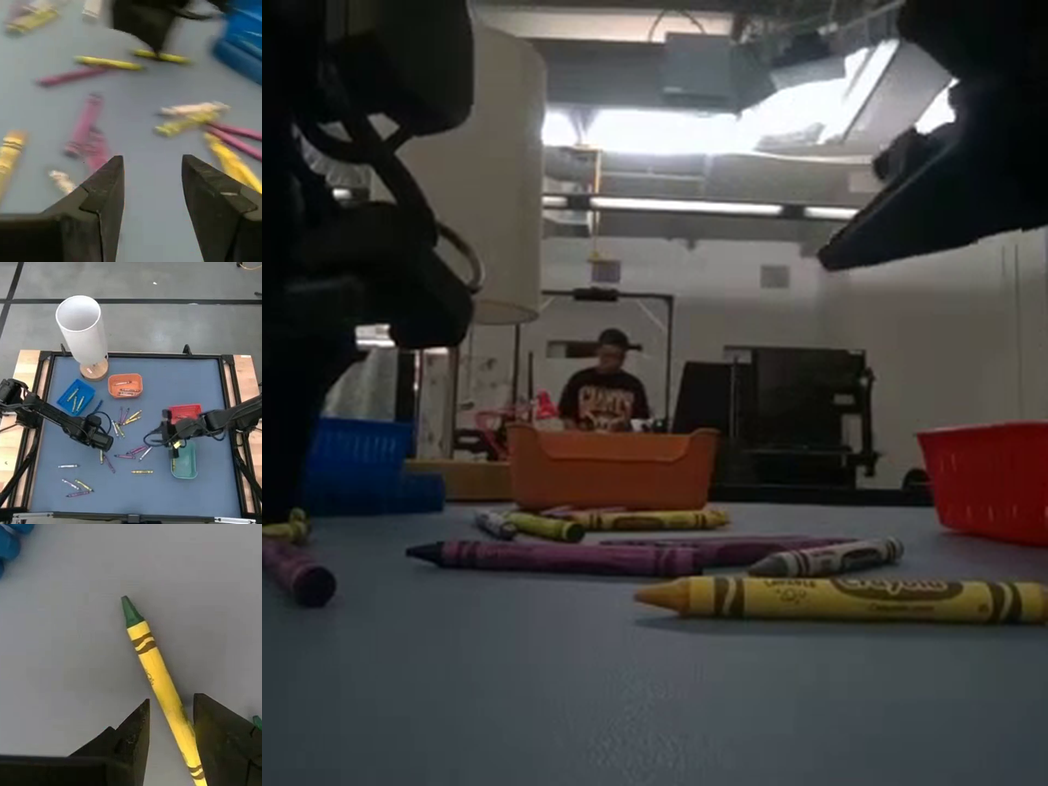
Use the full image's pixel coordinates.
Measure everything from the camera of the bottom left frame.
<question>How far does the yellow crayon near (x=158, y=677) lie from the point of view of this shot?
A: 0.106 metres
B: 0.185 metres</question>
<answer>A: 0.106 metres</answer>
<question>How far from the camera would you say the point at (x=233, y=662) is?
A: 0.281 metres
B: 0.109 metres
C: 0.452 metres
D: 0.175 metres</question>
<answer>B: 0.109 metres</answer>
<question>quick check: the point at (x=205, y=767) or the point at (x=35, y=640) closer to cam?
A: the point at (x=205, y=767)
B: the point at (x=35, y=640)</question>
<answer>A: the point at (x=205, y=767)</answer>
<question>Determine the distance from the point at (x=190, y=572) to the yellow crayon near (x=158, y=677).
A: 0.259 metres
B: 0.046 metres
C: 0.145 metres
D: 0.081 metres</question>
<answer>B: 0.046 metres</answer>
